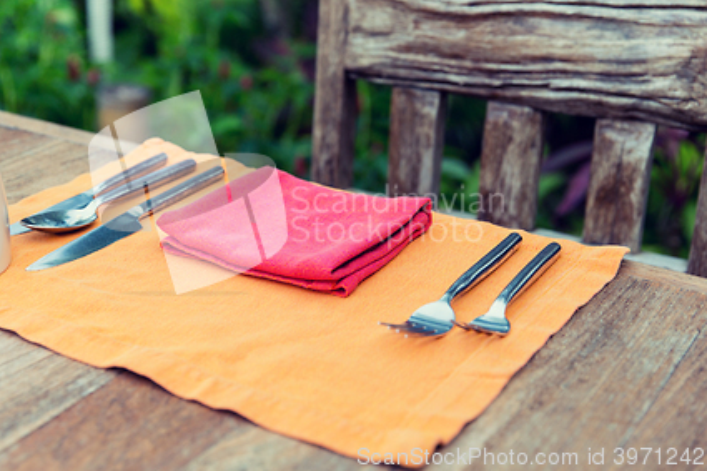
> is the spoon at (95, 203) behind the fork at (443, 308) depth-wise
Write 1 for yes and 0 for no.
1
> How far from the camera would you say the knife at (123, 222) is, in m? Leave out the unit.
0.828
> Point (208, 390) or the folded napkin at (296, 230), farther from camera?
folded napkin at (296, 230)
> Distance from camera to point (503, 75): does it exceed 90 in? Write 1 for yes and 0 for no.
0
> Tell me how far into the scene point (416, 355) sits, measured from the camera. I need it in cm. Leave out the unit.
69.1
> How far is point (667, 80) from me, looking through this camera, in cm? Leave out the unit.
98.9
